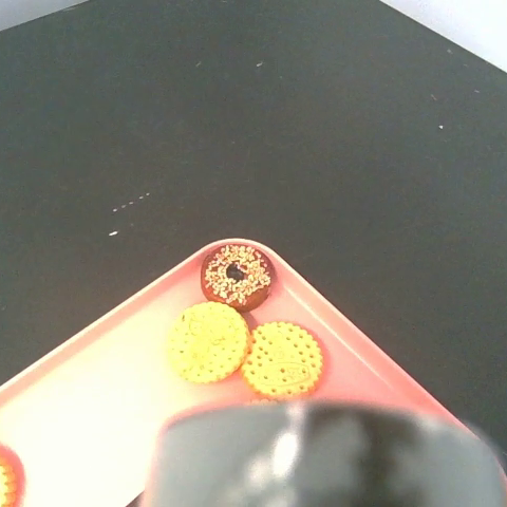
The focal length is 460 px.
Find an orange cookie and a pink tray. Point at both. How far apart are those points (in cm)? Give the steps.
Orange cookie: at (283, 363), depth ≈ 25.4 cm
Pink tray: at (78, 414), depth ≈ 24.4 cm
Difference across the image ≈ 11.4 cm
Depth difference = 25.4 - 24.4 = 1.0 cm
Total distance = sqrt(difference across the image^2 + depth difference^2) = sqrt(11.4^2 + 1.0^2) = 11.4 cm
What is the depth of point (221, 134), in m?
0.38
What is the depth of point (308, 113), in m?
0.39
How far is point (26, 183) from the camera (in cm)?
33.9
